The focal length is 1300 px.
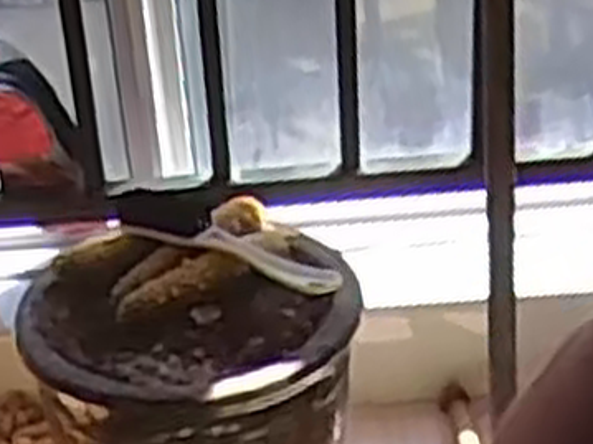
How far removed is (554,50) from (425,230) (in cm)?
24.7

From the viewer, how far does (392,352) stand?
4.529ft

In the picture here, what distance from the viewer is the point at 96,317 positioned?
0.96 m

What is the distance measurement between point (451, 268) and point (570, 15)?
310 mm

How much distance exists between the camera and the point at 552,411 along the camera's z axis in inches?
14.10

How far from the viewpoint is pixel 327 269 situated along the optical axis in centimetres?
98.4

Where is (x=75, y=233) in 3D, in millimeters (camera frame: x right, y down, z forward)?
(-239, 13, 1390)

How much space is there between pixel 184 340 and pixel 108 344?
0.06m

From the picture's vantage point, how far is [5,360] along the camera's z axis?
4.355ft

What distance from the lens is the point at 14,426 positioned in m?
1.33

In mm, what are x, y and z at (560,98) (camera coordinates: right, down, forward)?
(276, -130, 1397)

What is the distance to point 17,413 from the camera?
1.33 meters

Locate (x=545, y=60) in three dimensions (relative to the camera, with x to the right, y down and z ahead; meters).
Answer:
(0.272, -0.178, 1.461)

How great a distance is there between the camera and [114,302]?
967 millimetres

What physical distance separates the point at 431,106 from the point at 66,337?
1.755 feet

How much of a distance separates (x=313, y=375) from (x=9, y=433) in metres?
0.52

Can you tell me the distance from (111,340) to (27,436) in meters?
0.41

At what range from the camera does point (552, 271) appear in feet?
4.74
